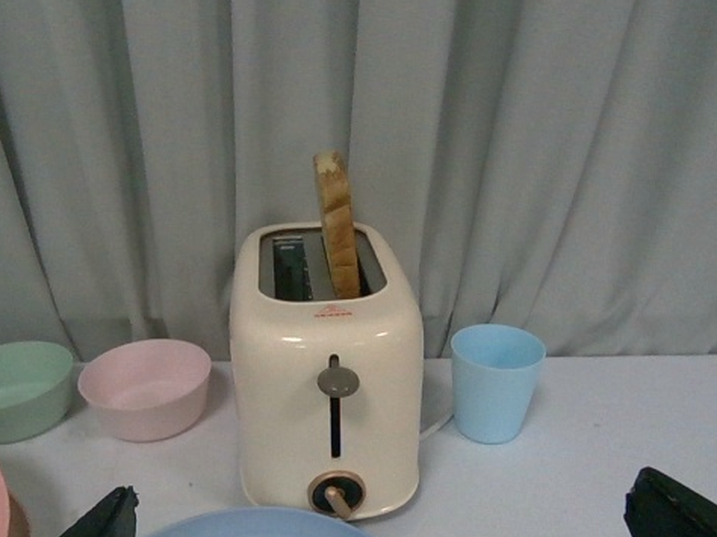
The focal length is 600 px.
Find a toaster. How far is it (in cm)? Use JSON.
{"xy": [327, 369], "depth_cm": 35.9}
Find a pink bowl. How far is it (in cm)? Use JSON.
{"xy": [145, 389], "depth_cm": 58.7}
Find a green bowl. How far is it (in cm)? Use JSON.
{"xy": [8, 374], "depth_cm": 58.5}
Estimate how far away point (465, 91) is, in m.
0.49
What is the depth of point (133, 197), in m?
0.53
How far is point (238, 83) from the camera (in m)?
0.46
